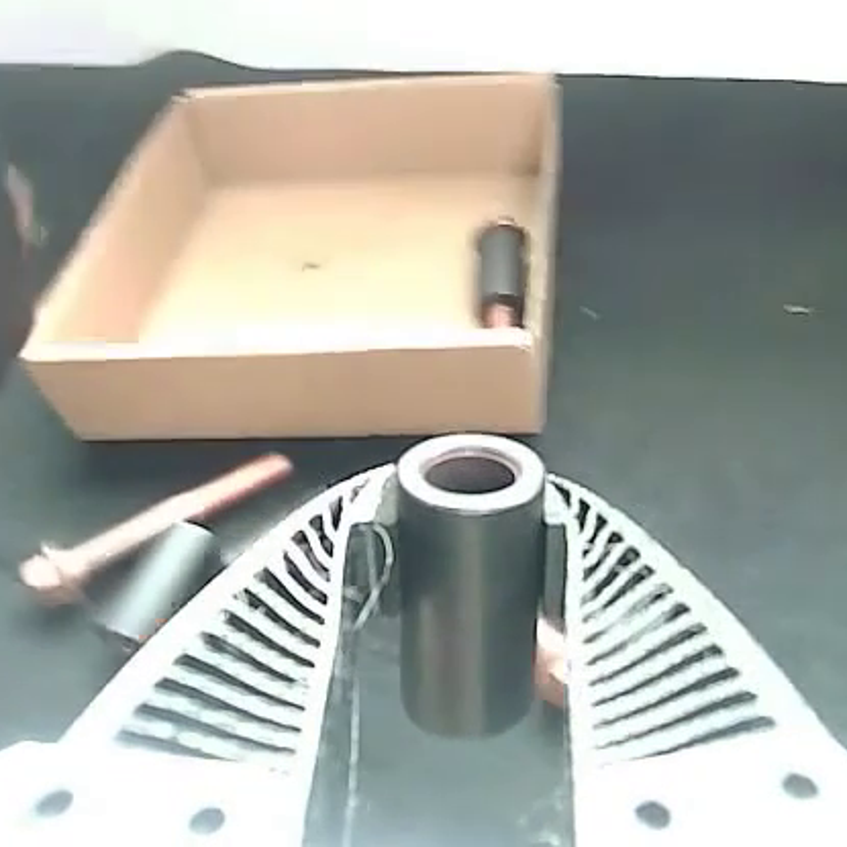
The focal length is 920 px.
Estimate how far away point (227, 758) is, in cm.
8.2
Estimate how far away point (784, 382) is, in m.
0.30
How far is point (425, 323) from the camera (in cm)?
33.2
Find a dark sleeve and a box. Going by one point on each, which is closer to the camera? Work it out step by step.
Dark sleeve: pixel (468, 586), depth ≈ 11.7 cm
Box: pixel (296, 388), depth ≈ 28.0 cm
Comparison: 11.7 < 28.0
Closer to the camera: dark sleeve
